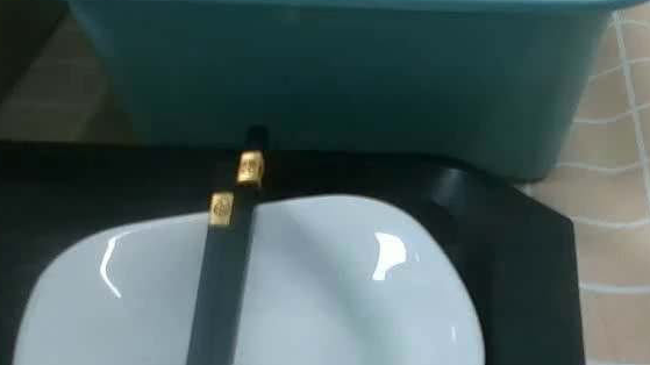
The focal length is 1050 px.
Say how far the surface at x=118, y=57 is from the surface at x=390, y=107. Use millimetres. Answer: About 98 mm
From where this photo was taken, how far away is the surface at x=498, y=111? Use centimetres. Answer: About 38.4 cm
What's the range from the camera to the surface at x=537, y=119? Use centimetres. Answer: About 38.4 cm
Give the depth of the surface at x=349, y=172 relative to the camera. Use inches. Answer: About 15.5 in
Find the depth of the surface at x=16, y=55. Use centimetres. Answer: About 47.9 cm
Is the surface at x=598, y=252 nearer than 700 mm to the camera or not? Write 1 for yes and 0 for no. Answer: 1
